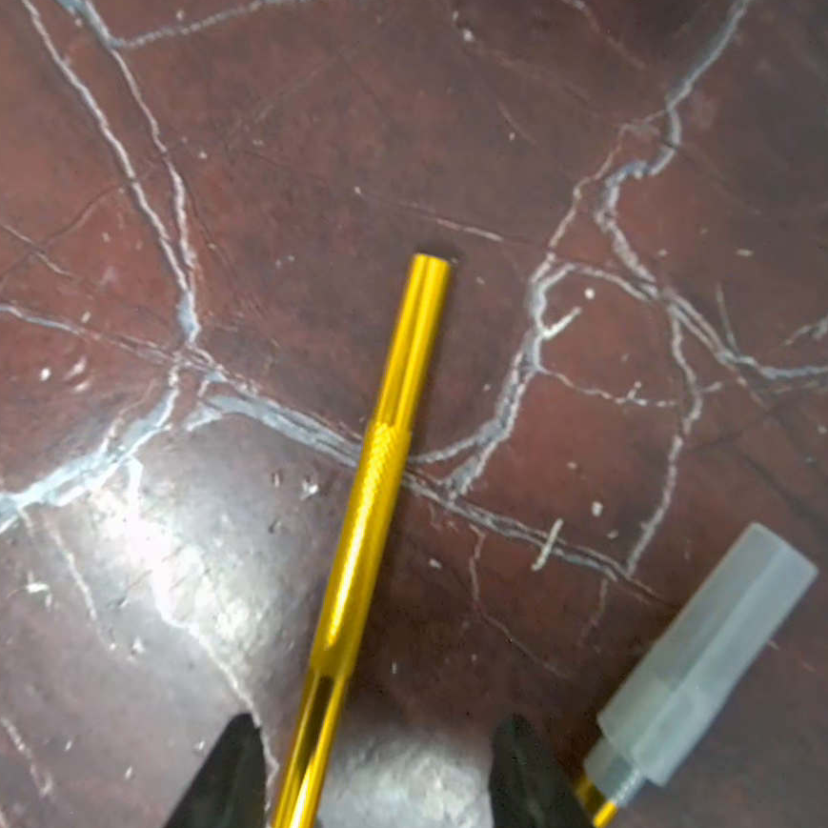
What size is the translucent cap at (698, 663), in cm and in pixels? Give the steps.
Physical size ≈ 4.7 cm
Opposite edges: (601, 789), (789, 545)
Apparent size = √((789 - 601)² + (789 - 545)²) = 308 px
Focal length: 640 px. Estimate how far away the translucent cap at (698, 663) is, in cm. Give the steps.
Distance from the camera = focal length × physical size / apparent size = 640 × 4.7 / 308 = 9.8 cm
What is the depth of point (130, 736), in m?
0.117
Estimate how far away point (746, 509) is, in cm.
10.9
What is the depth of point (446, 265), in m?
0.105
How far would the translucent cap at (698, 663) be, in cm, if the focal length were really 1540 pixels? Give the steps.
Distance from the camera = focal length × physical size / apparent size = 1540 × 4.7 / 308 = 23.5 cm
